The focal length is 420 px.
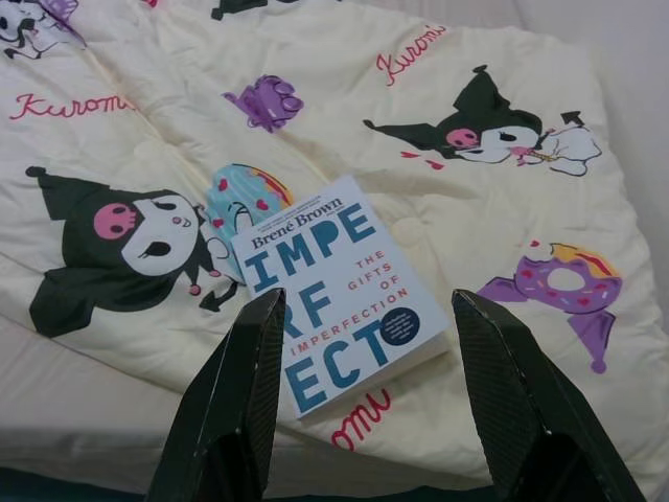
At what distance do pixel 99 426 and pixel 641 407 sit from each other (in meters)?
0.45

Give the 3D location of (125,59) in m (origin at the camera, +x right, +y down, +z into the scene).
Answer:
(-0.267, -0.242, 0.542)

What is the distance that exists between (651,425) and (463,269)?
19.2 centimetres

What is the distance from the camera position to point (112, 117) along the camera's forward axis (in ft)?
1.68

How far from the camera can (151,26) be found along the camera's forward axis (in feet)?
1.90

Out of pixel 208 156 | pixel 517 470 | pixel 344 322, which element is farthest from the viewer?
pixel 208 156

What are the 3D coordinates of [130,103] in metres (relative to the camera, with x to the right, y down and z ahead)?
(-0.256, -0.182, 0.531)

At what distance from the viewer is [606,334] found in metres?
0.36

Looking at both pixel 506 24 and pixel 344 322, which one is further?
pixel 506 24

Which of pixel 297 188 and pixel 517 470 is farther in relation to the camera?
pixel 297 188

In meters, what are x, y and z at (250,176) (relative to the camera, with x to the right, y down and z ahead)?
(-0.095, -0.081, 0.477)

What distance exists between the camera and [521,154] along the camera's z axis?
0.50 meters

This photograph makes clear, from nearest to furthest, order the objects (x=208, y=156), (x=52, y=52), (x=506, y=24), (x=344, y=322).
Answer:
(x=344, y=322) < (x=208, y=156) < (x=52, y=52) < (x=506, y=24)

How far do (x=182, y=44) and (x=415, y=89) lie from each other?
32.1cm

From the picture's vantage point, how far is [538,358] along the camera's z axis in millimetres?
79

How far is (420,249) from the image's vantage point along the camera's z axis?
0.41 m

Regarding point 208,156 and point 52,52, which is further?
point 52,52

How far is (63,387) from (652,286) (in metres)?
0.54

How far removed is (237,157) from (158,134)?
10.5cm

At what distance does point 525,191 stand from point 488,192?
0.125ft

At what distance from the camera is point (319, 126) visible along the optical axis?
52.7 cm

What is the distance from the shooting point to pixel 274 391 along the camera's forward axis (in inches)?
3.63

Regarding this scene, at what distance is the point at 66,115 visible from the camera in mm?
502
